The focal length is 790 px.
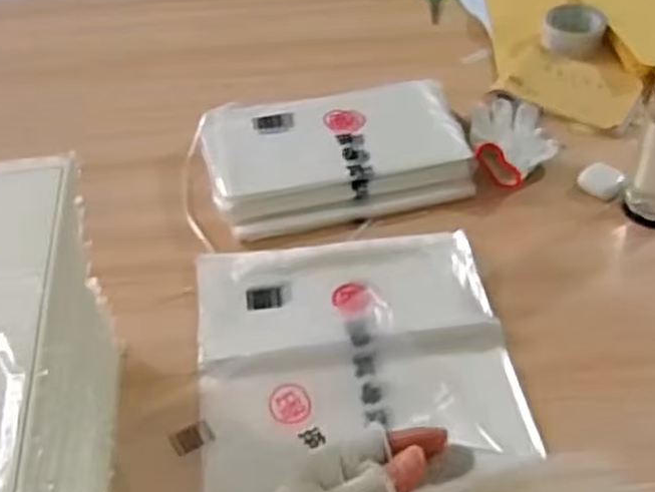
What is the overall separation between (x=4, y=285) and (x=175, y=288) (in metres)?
0.337

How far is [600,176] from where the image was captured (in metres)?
0.937

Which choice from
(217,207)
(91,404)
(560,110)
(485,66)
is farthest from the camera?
(485,66)

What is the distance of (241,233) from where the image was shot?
883 mm

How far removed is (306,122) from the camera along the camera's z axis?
974 mm

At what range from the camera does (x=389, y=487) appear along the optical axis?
1.263 ft

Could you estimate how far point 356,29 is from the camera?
4.185 feet

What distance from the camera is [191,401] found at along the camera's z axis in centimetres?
72.1

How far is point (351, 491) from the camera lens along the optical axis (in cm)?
38.0

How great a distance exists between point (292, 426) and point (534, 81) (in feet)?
2.069

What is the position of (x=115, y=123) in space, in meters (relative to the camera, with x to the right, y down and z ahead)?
(-0.299, -0.174, 1.114)

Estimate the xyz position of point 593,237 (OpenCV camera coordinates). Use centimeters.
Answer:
(30.8, -1.0, 90.5)

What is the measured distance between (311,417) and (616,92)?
65.4 cm

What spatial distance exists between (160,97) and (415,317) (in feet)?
1.876

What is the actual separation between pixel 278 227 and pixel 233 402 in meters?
0.233

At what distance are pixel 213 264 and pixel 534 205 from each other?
37.3cm

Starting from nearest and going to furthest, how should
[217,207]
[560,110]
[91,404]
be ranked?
[91,404], [217,207], [560,110]

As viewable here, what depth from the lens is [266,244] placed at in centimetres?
87.7

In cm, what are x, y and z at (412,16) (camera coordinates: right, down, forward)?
(14.1, -37.9, 127.6)

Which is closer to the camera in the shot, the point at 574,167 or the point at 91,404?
the point at 91,404

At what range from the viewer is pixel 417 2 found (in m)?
1.297

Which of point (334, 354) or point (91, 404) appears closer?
point (91, 404)

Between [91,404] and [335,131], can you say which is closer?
[91,404]
